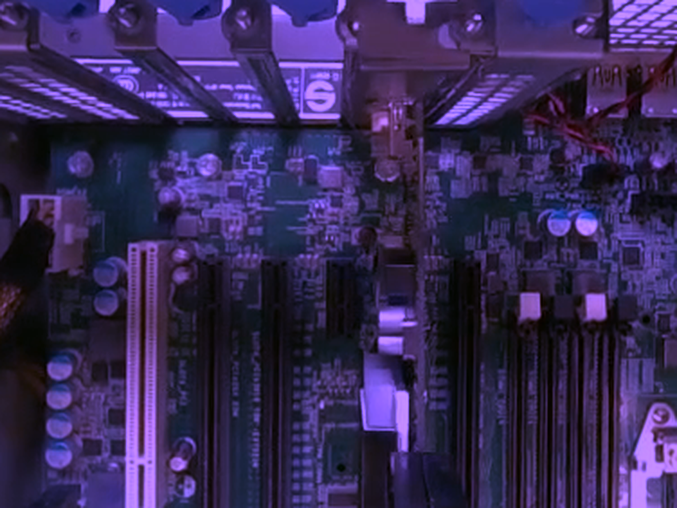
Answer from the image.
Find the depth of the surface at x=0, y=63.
5.3 inches
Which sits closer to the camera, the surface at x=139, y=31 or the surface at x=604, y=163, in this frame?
the surface at x=139, y=31
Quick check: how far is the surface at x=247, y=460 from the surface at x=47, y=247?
3.8 inches
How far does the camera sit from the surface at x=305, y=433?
9.4 inches
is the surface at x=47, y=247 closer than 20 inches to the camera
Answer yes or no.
yes
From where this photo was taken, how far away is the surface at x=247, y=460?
9.4 inches
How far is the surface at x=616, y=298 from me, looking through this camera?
8.6 inches
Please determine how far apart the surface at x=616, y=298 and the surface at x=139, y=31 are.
6.4 inches
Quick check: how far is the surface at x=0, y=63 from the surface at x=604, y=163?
7.2 inches
